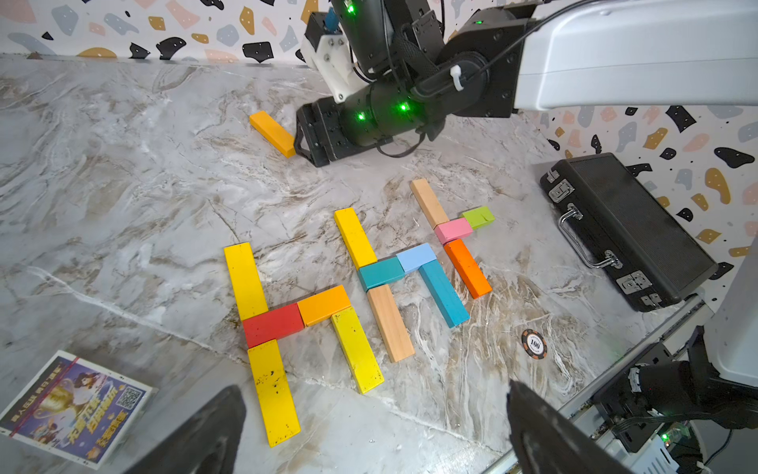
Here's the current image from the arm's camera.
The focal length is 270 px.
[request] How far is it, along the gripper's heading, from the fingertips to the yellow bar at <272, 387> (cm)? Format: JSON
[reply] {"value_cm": 11.9}
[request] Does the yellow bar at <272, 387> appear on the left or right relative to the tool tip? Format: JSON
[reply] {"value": "left"}
